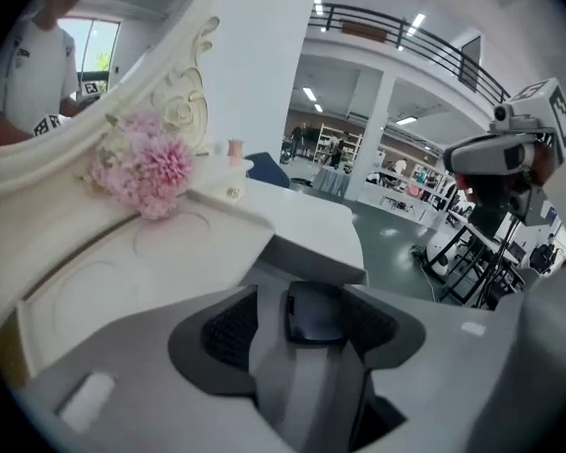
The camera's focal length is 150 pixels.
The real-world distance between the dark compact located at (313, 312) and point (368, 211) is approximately 282.3 cm.
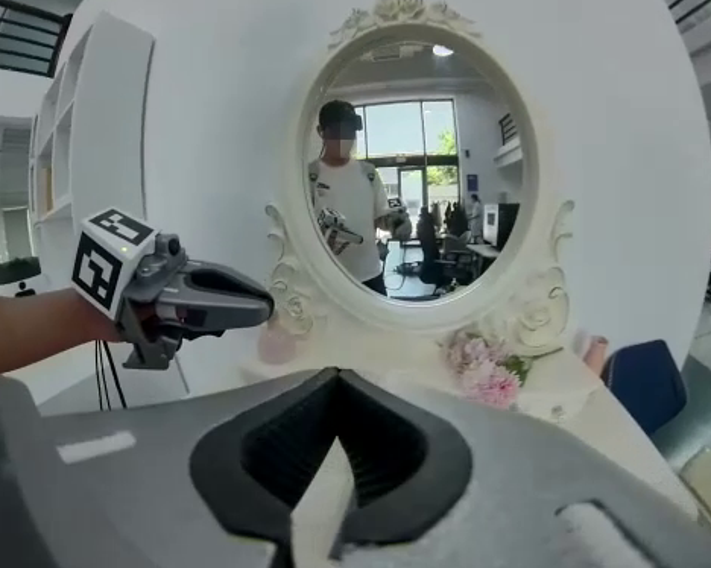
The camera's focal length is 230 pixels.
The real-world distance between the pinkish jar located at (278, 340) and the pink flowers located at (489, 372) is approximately 37.5 cm.
